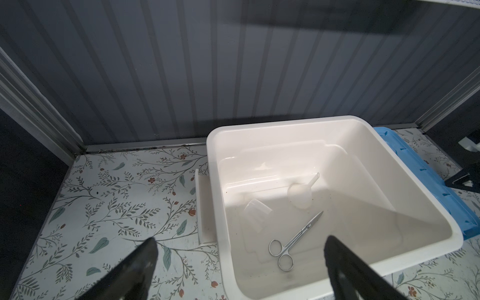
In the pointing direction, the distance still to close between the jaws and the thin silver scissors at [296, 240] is 17.5 cm.
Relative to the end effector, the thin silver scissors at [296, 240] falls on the right.
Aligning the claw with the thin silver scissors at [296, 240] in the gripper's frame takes 12.1 cm to the right and 23.1 cm down.
